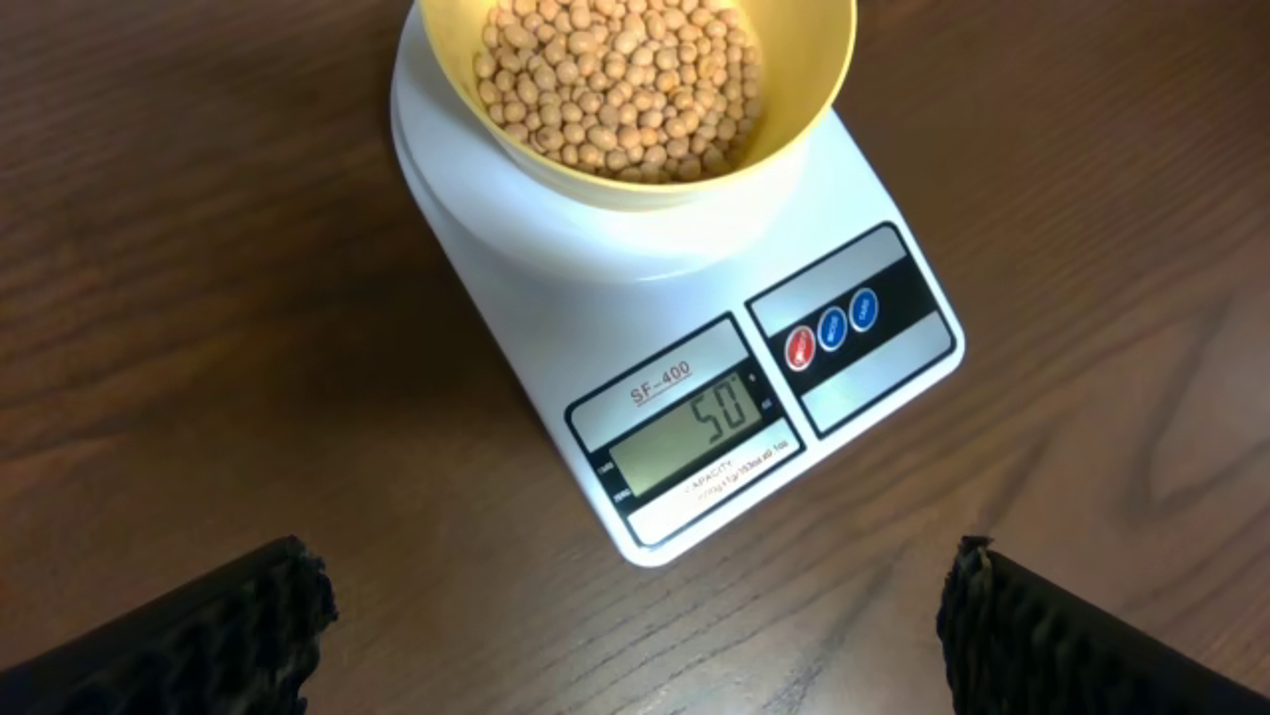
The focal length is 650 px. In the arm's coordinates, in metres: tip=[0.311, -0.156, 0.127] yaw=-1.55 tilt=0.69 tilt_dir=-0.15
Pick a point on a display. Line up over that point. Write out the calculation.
Display: at (711, 418)
Spot straight below the gripper: (583, 537)
Gap right in the image ≈ 0.041 m
Gap up in the image ≈ 0.041 m
Image right, in the arm's axes = (cos(yaw), sin(yaw)) = (cos(-1.55), sin(-1.55)) = (0.021, -1.000)
Image up, in the arm's axes = (-sin(yaw), cos(yaw)) = (1.000, 0.021)
Move = gap right × image right + gap up × image up = 0.041 × (0.021, -1.000) + 0.041 × (1.000, 0.021) = (0.042, -0.040) m
Goal = tip + move = (0.311, -0.156) + (0.042, -0.040) = (0.353, -0.196) m
Distance to move = √(0.042² + (-0.040)²) = 0.058 m
Already lined up (within 0.02 m)? 0.058 ≥ 0.02, so no
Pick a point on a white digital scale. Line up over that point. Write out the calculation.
White digital scale: at (721, 328)
Spot straight below the gripper: (583, 537)
Gap right in the image ≈ 0.044 m
Gap up in the image ≈ 0.071 m
Image right, in the arm's axes = (cos(yaw), sin(yaw)) = (cos(-1.55), sin(-1.55)) = (0.021, -1.000)
Image up, in the arm's axes = (-sin(yaw), cos(yaw)) = (1.000, 0.021)
Move = gap right × image right + gap up × image up = 0.044 × (0.021, -1.000) + 0.071 × (1.000, 0.021) = (0.072, -0.043) m
Goal = tip + move = (0.311, -0.156) + (0.072, -0.043) = (0.383, -0.199) m
Distance to move = √(0.072² + (-0.043)²) = 0.084 m
Already lined up (within 0.02 m)? 0.084 ≥ 0.02, so no
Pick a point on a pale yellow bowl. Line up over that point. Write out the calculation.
Pale yellow bowl: at (796, 38)
Spot straight below the gripper: (583, 537)
Gap right in the image ≈ 0.058 m
Gap up in the image ≈ 0.155 m
Image right, in the arm's axes = (cos(yaw), sin(yaw)) = (cos(-1.55), sin(-1.55)) = (0.021, -1.000)
Image up, in the arm's axes = (-sin(yaw), cos(yaw)) = (1.000, 0.021)
Move = gap right × image right + gap up × image up = 0.058 × (0.021, -1.000) + 0.155 × (1.000, 0.021) = (0.156, -0.055) m
Goal = tip + move = (0.311, -0.156) + (0.156, -0.055) = (0.467, -0.211) m
Distance to move = √(0.156² + (-0.055)²) = 0.165 m
Already lined up (within 0.02 m)? 0.165 ≥ 0.02, so no
